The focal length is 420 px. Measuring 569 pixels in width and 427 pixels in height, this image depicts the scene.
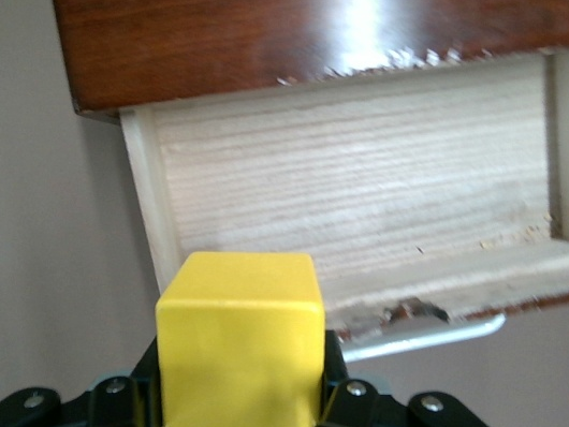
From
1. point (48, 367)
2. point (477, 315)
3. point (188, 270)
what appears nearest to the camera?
point (188, 270)

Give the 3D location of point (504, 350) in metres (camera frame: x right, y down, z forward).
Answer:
(0.247, 0.154, 0.474)

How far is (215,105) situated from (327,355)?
21.3cm

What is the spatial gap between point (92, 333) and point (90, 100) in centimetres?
29.1

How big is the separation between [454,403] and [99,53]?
0.218 meters

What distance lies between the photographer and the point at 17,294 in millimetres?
398

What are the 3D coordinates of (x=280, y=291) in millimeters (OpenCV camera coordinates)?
(-1, 24, 127)

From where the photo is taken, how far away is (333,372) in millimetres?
126

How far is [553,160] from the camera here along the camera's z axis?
12.79 inches

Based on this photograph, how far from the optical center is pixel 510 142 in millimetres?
320

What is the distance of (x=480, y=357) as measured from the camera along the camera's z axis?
0.473m

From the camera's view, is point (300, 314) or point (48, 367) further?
point (48, 367)

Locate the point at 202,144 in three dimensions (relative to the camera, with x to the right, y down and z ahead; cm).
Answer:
(-6.0, -5.0, 30.0)

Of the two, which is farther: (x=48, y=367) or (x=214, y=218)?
(x=48, y=367)

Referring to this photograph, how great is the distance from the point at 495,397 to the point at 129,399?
19.37 inches

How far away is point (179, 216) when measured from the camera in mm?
307

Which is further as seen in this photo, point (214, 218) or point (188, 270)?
point (214, 218)

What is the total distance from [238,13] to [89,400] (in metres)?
0.185

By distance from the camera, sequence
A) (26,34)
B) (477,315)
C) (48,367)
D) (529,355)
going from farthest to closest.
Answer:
(529,355)
(48,367)
(26,34)
(477,315)

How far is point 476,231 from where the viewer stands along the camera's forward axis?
32.9cm

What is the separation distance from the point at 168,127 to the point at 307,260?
7.18 inches

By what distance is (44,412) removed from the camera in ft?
0.341

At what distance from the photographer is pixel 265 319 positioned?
11.9 cm
